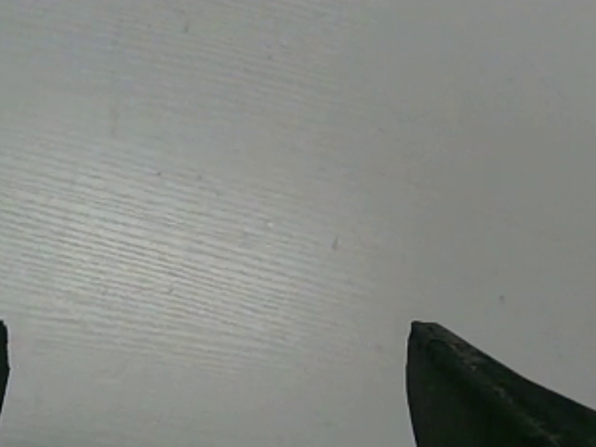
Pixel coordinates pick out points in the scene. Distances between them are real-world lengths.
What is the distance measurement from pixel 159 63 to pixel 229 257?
3.88 inches

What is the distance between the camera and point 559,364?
383 millimetres

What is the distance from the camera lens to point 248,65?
365 mm

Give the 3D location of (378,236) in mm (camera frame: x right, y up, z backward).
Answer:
(38, -7, -368)

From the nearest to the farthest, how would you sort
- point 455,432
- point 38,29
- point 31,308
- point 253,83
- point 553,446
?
1. point 553,446
2. point 455,432
3. point 31,308
4. point 38,29
5. point 253,83

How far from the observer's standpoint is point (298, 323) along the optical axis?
0.347 meters

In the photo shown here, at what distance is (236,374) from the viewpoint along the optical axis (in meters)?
0.334

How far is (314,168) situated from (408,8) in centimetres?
10.5

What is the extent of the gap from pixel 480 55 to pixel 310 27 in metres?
0.094

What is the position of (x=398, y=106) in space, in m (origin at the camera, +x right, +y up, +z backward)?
(0.050, 0.059, -0.385)

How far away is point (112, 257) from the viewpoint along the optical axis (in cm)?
32.7

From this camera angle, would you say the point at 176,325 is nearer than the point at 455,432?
No

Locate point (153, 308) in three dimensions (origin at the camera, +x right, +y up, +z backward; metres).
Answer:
(-0.065, -0.038, -0.328)

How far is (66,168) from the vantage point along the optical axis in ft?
1.079

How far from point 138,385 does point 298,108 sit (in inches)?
6.06

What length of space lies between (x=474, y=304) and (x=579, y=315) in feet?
0.197

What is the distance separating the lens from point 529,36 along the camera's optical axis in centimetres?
41.8

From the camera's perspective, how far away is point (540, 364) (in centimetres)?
38.0

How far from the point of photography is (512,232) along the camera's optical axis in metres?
0.390

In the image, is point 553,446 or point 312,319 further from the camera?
point 312,319

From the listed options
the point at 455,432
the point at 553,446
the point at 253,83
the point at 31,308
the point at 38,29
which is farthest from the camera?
the point at 253,83

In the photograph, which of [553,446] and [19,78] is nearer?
[553,446]
